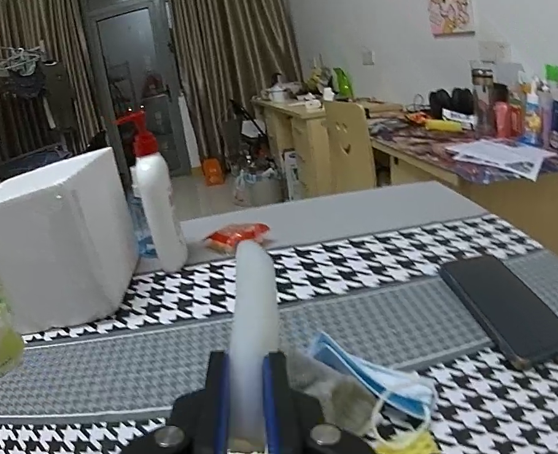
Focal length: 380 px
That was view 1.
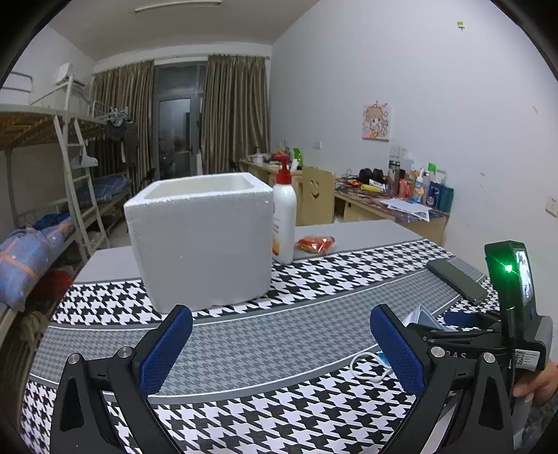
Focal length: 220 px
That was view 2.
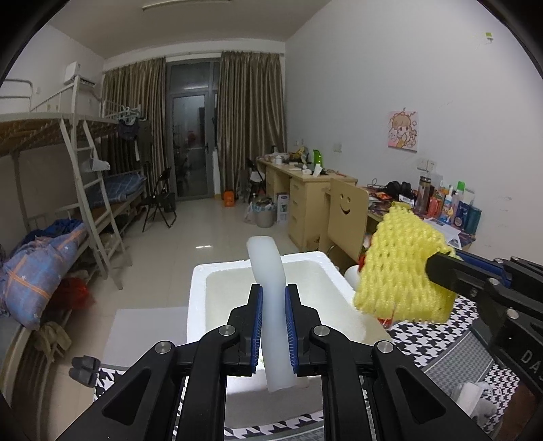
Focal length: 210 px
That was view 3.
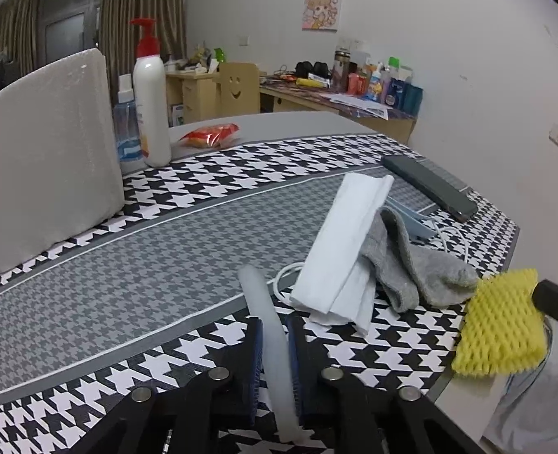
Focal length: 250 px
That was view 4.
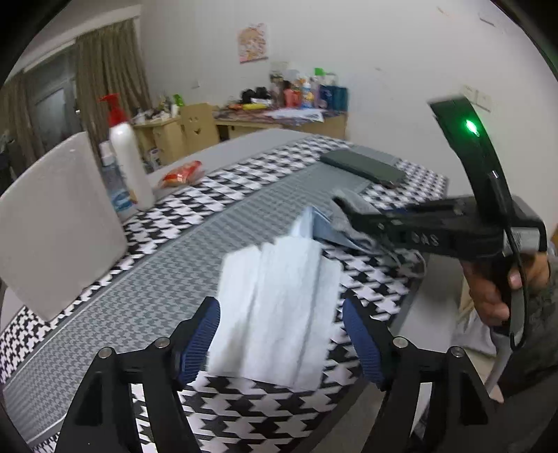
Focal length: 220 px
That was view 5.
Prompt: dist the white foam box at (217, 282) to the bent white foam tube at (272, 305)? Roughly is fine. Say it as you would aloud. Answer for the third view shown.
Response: Fifteen centimetres

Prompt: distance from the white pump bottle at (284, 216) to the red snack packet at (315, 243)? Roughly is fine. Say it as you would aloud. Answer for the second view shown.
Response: Eleven centimetres

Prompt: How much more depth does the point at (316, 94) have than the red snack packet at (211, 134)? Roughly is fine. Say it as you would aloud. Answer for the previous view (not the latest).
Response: Fifty-four centimetres

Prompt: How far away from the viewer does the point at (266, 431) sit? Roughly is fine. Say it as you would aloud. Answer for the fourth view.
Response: Ten centimetres

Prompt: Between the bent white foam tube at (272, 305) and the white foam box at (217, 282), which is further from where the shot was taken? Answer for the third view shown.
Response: The white foam box

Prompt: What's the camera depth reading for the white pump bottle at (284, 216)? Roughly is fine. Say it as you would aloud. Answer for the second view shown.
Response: Thirty-seven centimetres

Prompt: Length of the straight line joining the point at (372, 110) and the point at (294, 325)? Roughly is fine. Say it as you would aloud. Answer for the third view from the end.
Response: One hundred ninety-eight centimetres

